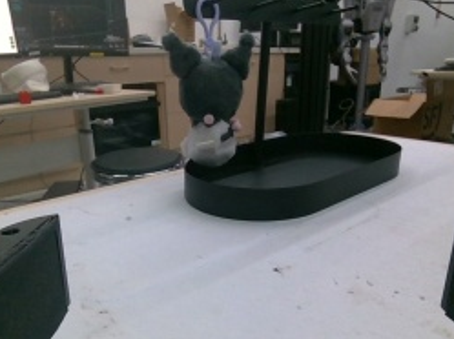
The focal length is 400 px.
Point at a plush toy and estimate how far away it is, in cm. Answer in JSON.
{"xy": [210, 75], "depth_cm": 36.9}
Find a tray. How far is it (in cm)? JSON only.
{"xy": [290, 174], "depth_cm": 47.1}
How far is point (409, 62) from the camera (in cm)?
392.5
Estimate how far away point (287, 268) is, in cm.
26.3
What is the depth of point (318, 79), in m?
2.437
